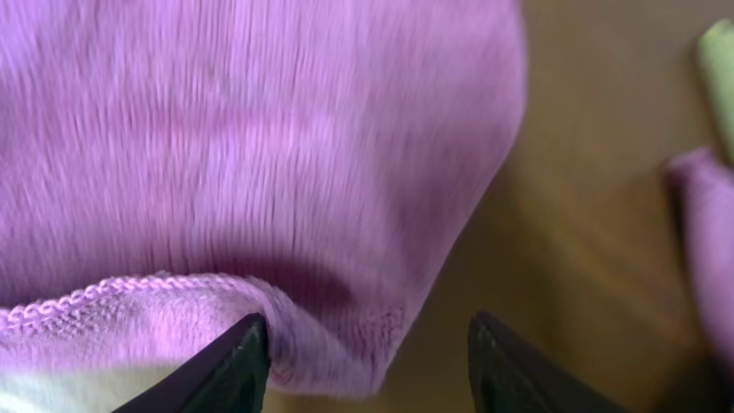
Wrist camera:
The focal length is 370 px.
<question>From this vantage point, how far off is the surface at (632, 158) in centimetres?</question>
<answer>24.4 cm</answer>
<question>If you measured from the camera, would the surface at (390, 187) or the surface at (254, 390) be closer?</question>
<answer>the surface at (254, 390)</answer>
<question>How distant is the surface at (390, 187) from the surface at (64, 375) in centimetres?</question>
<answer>14.0 cm</answer>
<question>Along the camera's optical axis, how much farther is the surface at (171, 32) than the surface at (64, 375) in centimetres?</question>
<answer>3.7 cm</answer>
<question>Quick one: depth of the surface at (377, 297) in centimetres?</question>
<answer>16.0 cm</answer>
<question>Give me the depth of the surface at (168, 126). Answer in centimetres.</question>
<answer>15.1 cm</answer>
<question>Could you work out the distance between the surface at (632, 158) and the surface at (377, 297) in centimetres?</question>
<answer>20.4 cm</answer>
